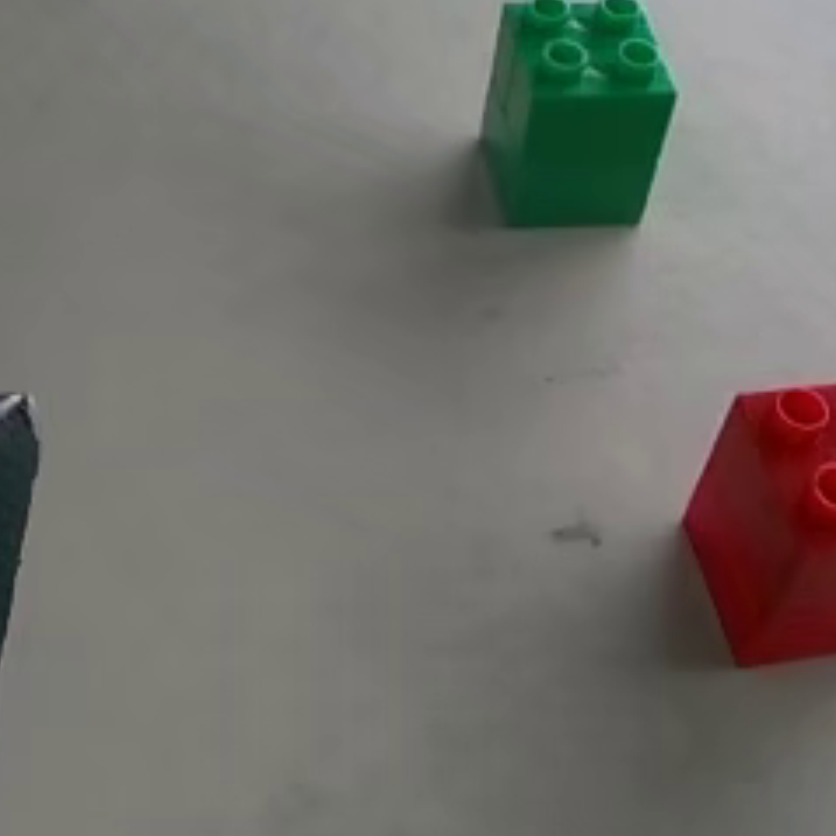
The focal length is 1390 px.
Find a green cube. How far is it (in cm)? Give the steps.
Position in the image: (582, 89)
Opposite edges: (578, 5), (578, 225)
Apparent size = 225 - 5 = 220 px
True size ≈ 4.6 cm
Distance from the camera = focal length · true size / apparent size = 1390 · 4.6 / 220 = 29.1 cm
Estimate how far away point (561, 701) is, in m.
0.22
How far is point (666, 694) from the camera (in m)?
0.22
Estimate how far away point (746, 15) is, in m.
0.36
